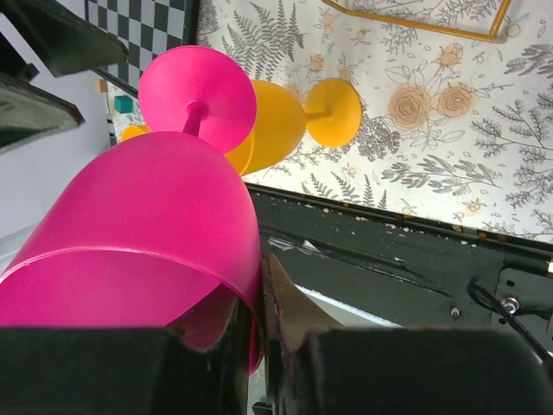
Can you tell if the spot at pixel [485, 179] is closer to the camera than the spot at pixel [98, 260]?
no

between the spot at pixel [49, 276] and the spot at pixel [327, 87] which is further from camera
the spot at pixel [327, 87]

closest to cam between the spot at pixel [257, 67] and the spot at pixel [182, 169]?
the spot at pixel [182, 169]

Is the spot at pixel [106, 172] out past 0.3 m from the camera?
no

